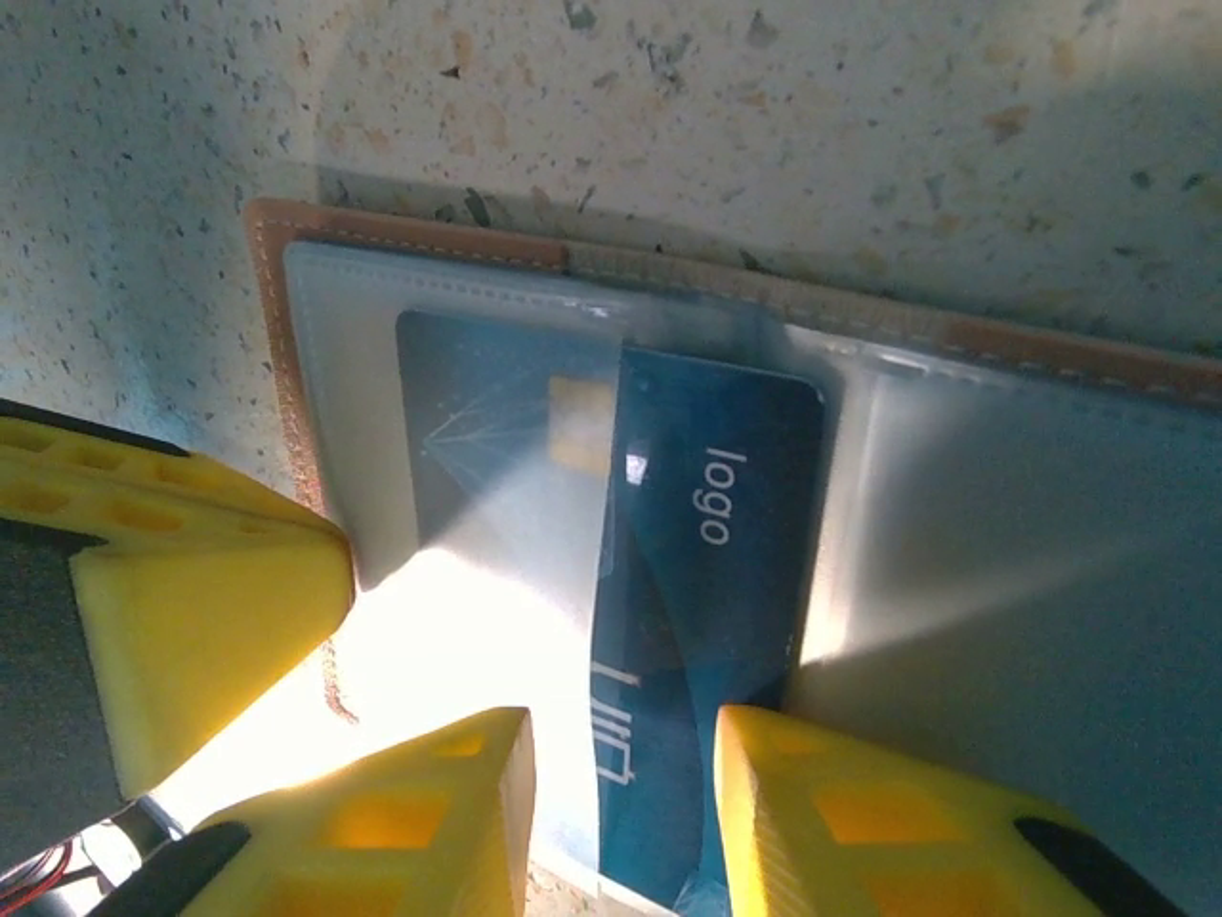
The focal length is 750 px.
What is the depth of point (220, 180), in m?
0.125
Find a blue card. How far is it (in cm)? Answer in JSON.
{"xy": [715, 449], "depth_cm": 8.0}
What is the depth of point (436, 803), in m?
0.069
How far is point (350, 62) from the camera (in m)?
0.100
